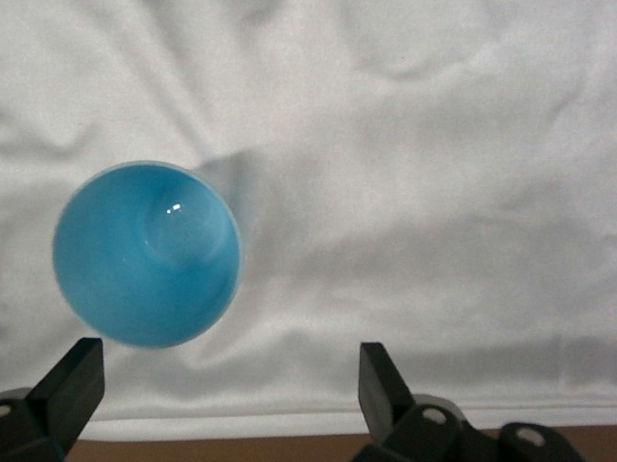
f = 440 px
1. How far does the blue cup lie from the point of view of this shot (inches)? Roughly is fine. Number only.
10
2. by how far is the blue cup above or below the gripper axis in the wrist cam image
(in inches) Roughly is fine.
up: 1
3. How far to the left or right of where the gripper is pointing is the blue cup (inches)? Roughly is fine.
left: 2
